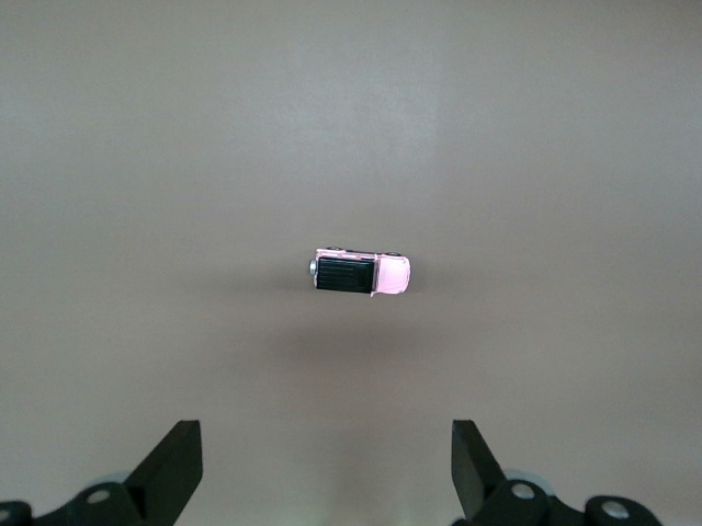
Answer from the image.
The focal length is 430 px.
How far is the surface at (412, 429) from me, looking through this camera? -> 630mm
What's the range from the camera to the jeep near (361, 273)? -> 535mm
Tell me how far into the scene the surface at (76, 218) sits, measured from the camera. -> 570mm
Range to the surface at (189, 294)? -> 590mm
Of the two, the surface at (117, 361) and the surface at (380, 39), which one is farther back? -> the surface at (117, 361)
